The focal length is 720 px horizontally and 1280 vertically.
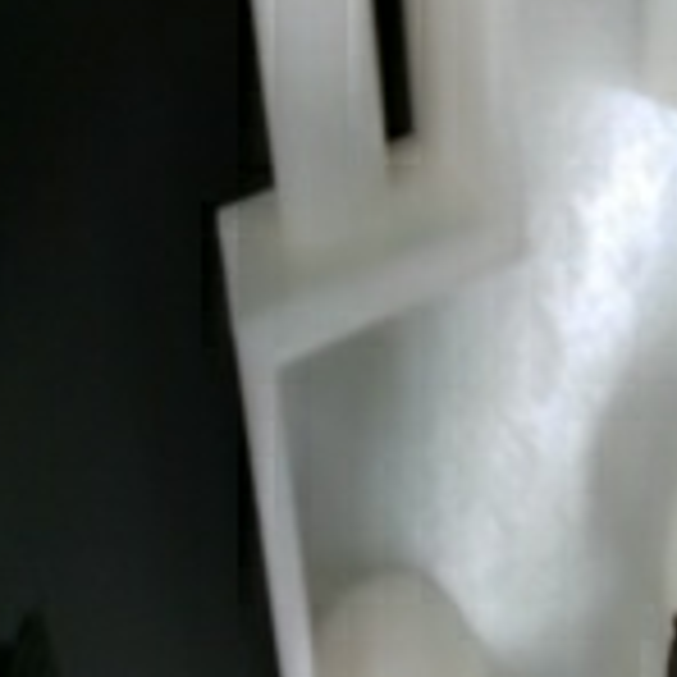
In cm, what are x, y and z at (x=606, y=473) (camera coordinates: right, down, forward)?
(4.6, 1.3, 12.6)

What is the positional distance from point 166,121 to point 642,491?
8.8 cm

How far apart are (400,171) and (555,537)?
0.050m

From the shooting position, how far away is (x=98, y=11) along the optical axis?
0.317 feet

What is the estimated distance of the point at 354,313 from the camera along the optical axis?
82 millimetres

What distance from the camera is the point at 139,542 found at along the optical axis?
0.112m

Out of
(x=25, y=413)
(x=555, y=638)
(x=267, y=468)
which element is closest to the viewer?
(x=267, y=468)

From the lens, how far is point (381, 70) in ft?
0.348

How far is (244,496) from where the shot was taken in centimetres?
11.4

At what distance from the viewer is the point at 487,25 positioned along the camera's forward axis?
88 millimetres

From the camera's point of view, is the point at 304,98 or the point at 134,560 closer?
the point at 304,98

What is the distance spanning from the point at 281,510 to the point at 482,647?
0.055 metres

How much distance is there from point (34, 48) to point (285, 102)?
0.036 metres

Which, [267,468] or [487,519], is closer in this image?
[267,468]

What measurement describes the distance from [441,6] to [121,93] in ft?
0.146

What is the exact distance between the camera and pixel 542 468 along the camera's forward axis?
0.403 feet

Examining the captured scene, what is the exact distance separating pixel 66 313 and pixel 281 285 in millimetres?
37

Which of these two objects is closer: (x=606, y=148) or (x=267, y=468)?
(x=267, y=468)

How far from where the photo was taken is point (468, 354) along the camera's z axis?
11.6 centimetres

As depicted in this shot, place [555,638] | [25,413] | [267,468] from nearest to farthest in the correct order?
[267,468] → [25,413] → [555,638]

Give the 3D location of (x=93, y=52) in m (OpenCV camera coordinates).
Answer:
(-0.033, -0.022, 0.097)

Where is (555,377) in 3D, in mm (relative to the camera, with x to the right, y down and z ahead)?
(36, 4, 120)

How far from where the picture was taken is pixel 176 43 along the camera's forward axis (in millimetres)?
99
